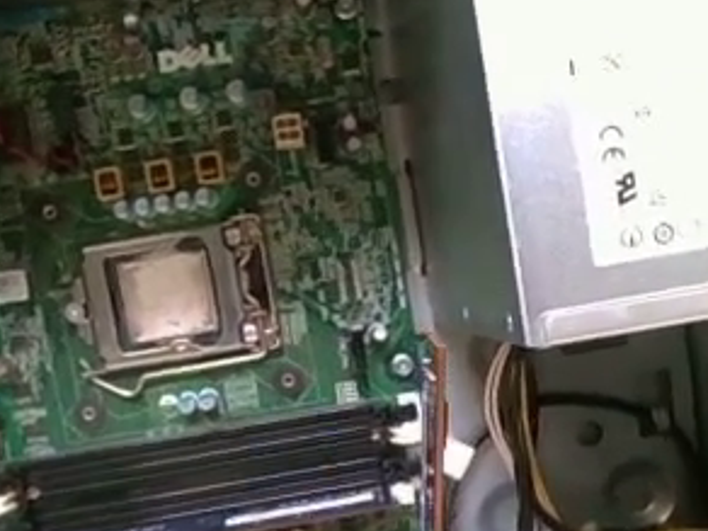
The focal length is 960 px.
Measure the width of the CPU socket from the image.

1.9 in

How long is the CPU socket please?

2.7 in

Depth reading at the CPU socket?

13.8 in

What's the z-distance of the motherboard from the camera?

13.8 in

